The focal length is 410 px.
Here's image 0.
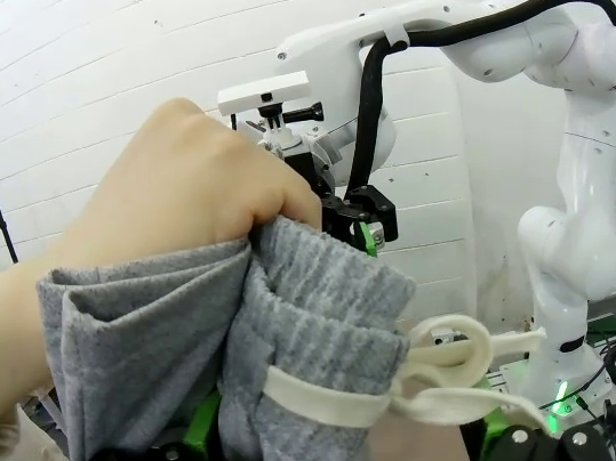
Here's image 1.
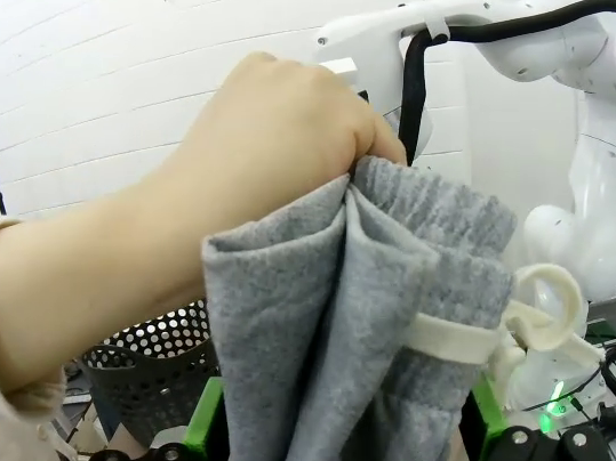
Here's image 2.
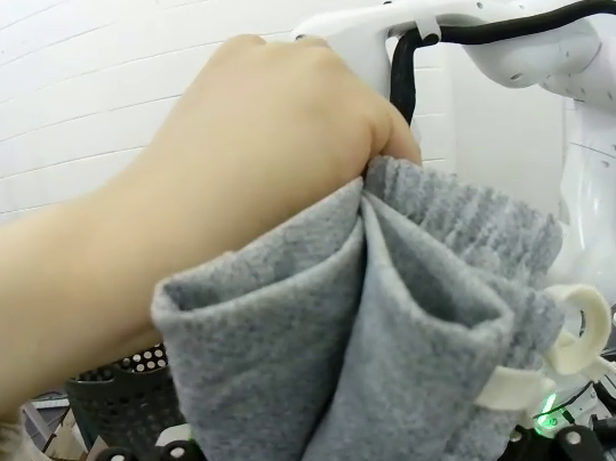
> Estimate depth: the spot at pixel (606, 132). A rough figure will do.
~0.5 m
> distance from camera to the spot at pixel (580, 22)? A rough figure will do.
~0.4 m
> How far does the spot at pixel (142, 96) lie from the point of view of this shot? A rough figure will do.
~1.6 m
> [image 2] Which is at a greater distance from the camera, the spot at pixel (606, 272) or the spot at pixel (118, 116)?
the spot at pixel (118, 116)
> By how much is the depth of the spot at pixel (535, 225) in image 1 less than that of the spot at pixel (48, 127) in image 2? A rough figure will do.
0.9 m
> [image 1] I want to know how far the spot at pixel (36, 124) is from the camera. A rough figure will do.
~1.7 m
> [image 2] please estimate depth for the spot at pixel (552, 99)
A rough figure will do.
~1.5 m
